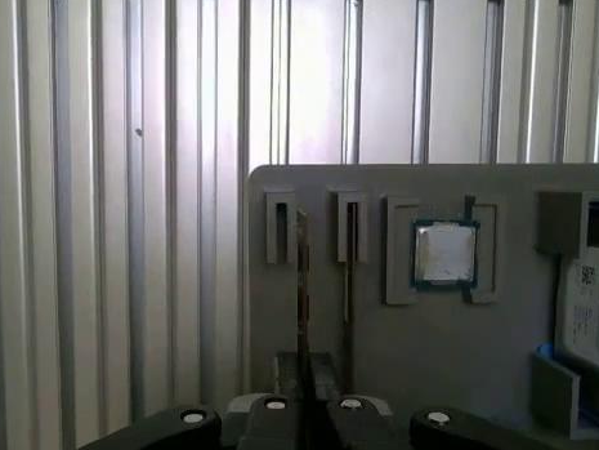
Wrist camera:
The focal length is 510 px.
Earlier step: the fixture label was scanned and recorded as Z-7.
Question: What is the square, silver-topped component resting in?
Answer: It is resting in a grey bracket-shaped holder on the panel.

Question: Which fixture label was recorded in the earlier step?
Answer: Z-7

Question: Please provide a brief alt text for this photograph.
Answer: Robotic gripper working at a grey fixture that holds computer components.

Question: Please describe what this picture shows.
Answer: A dark gripper holds a thin, upright item in front of a grey panel fitted with slots and holders, with a ridged, light metallic surface behind it.

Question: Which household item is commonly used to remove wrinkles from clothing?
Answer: A clothes iron

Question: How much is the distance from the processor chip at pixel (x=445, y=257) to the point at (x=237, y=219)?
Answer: about 112 mm

